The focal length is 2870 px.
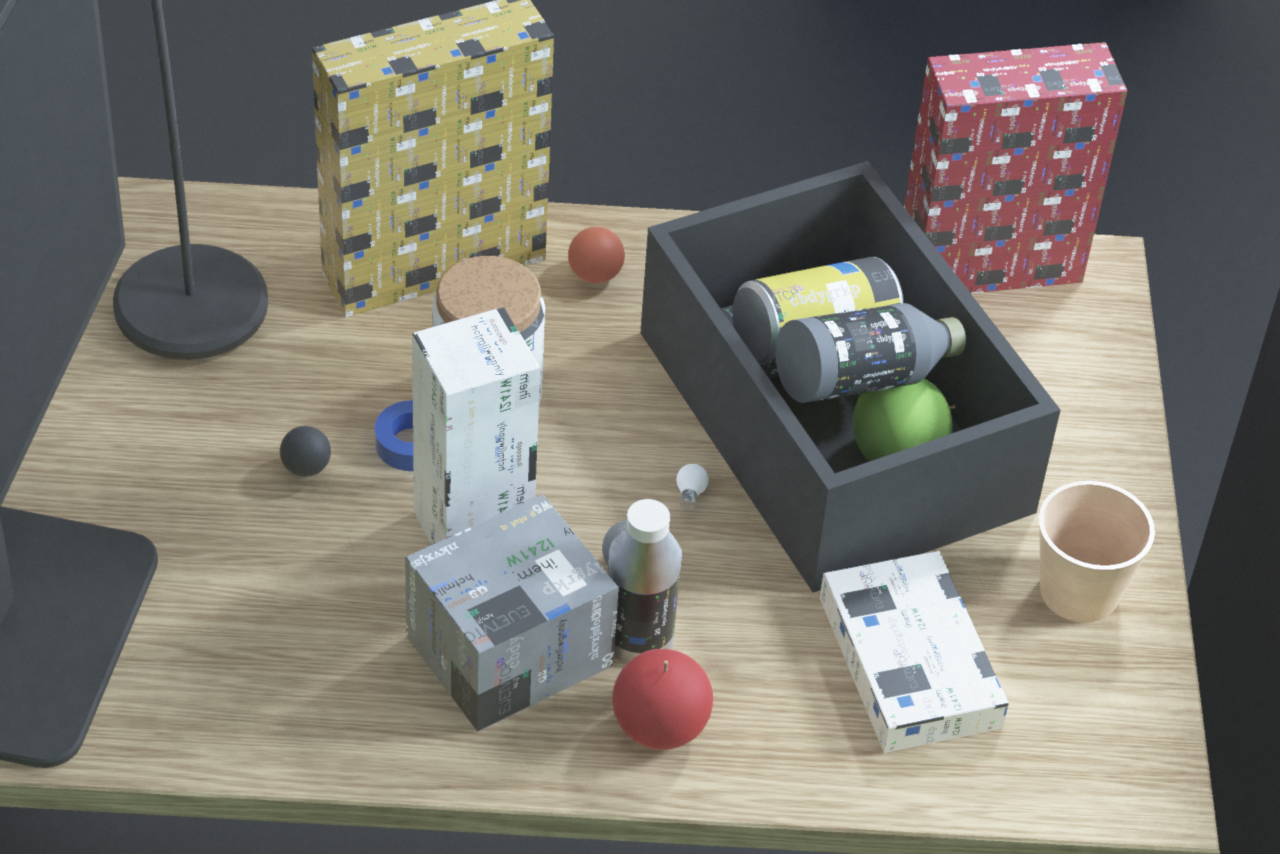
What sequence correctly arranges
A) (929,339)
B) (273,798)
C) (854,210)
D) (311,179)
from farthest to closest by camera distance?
(311,179) > (854,210) > (929,339) > (273,798)

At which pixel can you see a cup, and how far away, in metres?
(1090, 548), 2.201 metres

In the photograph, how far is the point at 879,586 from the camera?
214.8 centimetres

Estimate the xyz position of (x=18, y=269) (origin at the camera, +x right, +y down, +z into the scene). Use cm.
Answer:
(-42.7, -10.8, 196.8)

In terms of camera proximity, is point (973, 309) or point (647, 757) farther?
point (973, 309)

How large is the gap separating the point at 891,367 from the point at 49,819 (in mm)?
1187

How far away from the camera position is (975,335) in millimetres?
2225

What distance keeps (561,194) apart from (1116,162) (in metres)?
0.720

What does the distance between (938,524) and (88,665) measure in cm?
64.7

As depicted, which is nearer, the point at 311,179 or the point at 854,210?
the point at 854,210

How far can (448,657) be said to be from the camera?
2067mm

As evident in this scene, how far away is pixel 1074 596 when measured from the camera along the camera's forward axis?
2.147 m

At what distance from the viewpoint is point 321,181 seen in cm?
229.7

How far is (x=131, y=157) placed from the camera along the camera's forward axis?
3.602m

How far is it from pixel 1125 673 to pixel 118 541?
765 millimetres

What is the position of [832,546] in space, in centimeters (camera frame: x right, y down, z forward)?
(14.4, 9.0, 214.8)

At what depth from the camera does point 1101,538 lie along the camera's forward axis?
219.2 cm

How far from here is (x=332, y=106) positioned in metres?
2.199
